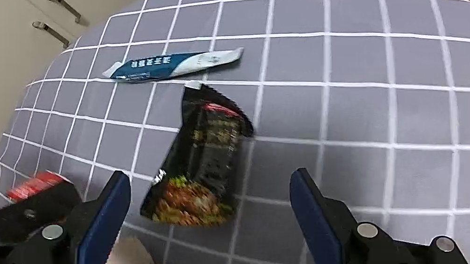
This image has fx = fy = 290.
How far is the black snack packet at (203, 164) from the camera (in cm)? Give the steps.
Physical size ≈ 7.3 cm
Endpoints: (181, 225), (228, 99)
Apparent size = sqrt((228 - 181)^2 + (225 - 99)^2) = 134 px
Distance = focal length * physical size / apparent size = 290 * 7.3 / 134 = 15.8 cm
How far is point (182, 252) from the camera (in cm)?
14.9
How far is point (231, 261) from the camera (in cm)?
13.7
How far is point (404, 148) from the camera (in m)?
0.123
